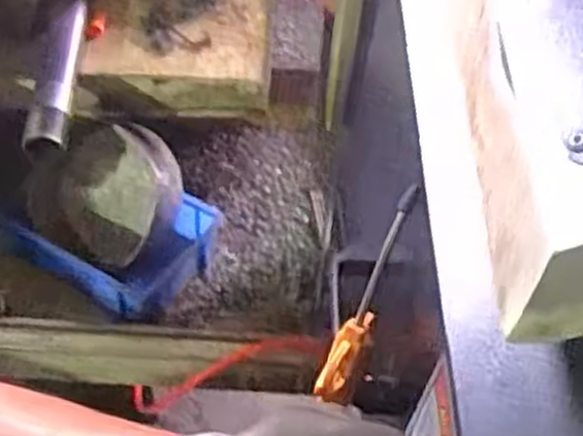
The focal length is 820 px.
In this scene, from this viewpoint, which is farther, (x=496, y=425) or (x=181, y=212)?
(x=181, y=212)

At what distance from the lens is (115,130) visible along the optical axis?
111.0 cm

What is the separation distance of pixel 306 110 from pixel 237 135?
164mm

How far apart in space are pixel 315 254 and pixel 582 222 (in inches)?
30.70

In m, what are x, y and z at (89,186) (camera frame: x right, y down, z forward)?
(-0.283, -0.044, 1.138)

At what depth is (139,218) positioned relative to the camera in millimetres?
1118

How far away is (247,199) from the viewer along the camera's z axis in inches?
46.45

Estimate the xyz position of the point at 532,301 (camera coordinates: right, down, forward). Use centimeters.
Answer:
(10.5, 3.6, 37.0)

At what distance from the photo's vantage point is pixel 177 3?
1.09 meters

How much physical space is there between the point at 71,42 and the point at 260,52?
23.6cm

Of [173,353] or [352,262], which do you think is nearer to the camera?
[352,262]

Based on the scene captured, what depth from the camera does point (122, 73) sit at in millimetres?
1016

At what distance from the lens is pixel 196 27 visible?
105.4 centimetres

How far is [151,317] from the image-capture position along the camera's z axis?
1047 millimetres

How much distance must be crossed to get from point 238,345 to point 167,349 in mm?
81

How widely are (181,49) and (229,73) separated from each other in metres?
0.07

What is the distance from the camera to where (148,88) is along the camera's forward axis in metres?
1.02

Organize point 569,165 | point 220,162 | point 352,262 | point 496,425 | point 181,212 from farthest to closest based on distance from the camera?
point 220,162, point 181,212, point 352,262, point 496,425, point 569,165

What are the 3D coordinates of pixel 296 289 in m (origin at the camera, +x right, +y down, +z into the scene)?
(0.006, 0.091, 1.073)

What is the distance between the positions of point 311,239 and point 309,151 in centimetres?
14.5

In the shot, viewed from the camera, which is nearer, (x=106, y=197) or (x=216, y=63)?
(x=216, y=63)

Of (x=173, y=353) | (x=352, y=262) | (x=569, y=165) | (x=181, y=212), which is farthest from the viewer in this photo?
(x=181, y=212)

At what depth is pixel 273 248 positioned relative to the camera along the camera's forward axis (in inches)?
44.53
